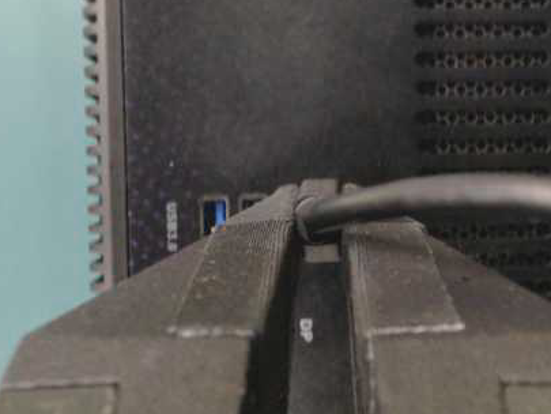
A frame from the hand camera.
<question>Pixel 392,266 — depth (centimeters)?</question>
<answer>about 11.6 centimeters</answer>
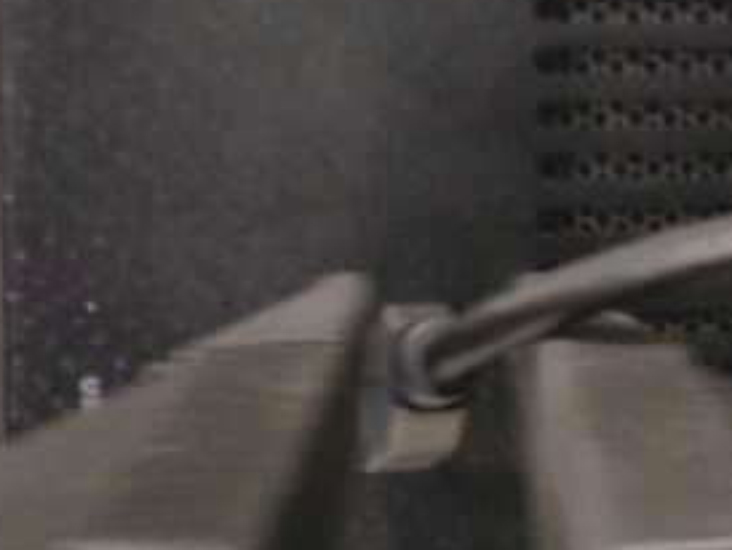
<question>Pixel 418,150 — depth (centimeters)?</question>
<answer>about 19.4 centimeters</answer>
